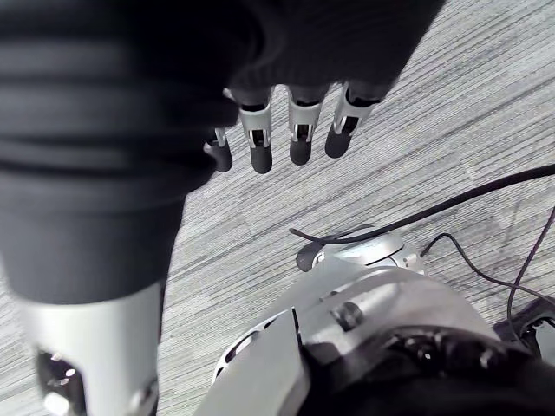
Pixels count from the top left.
### What distance is there between the spot at pixel 392,375 and the spot at pixel 57,375 in mm?
~109 mm

### Give me the range from the camera to the spot at pixel 320,82. [mm]
Approximately 87 mm.

### I'd like the distance from the camera to the spot at pixel 110,356. [mm]
That's 78 mm.

